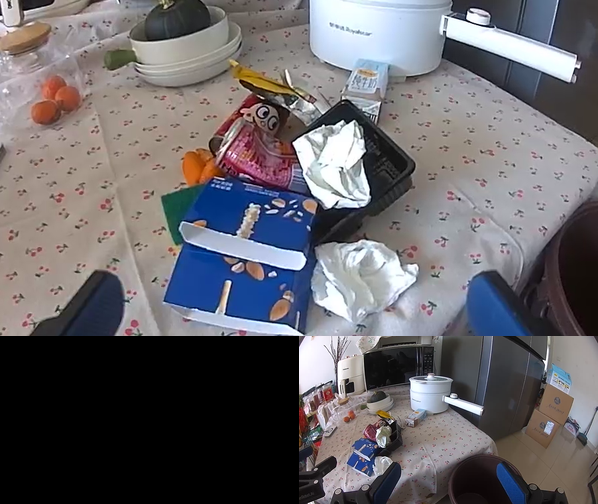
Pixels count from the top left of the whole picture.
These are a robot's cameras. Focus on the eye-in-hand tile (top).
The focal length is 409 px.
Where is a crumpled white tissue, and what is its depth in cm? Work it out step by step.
Position in the image: (362, 277)
Endpoints: (312, 274), (408, 289)
Span in the image = sqrt((408 - 312)**2 + (289 - 274)**2) = 97 px
Physical span ~ 7.2 cm
Depth = focal length * physical span / span in the image = 409 * 7.2 / 97 = 30.4 cm
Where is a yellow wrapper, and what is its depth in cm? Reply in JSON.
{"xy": [257, 79], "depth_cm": 42.1}
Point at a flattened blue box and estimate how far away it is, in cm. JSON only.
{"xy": [242, 269], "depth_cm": 28.9}
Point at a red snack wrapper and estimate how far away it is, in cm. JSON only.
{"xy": [257, 141], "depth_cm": 33.8}
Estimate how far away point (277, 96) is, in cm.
42.7
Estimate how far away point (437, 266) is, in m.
0.30
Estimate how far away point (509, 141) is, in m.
0.45
